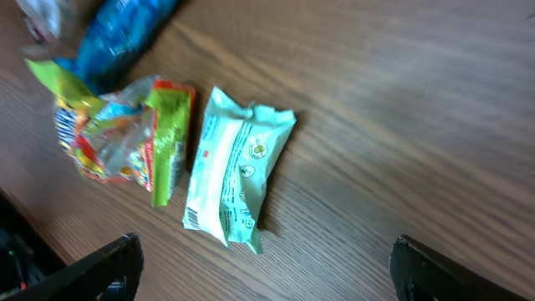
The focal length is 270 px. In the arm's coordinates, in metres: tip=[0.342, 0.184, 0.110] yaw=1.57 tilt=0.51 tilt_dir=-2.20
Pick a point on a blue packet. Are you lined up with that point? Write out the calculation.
Blue packet: pixel (129, 20)
Where the gripper would land: (331, 176)
Offset right in the image ≈ -0.168 m
Offset up in the image ≈ 0.124 m
Image right, in the arm's axes = (cos(yaw), sin(yaw)) = (cos(1.57), sin(1.57)) = (0.001, 1.000)
Image up, in the arm's axes = (-sin(yaw), cos(yaw)) = (-1.000, 0.001)
Move = offset right * image right + offset up * image up = -0.168 * (0.001, 1.000) + 0.124 * (-1.000, 0.001) = (-0.124, -0.168) m
New position = tip + move = (0.342, 0.184) + (-0.124, -0.168) = (0.218, 0.016) m
Distance to move = sqrt((-0.124)^2 + (-0.168)^2) = 0.209 m
Lined up (within 0.02 m)? 0.209 >= 0.02, so no
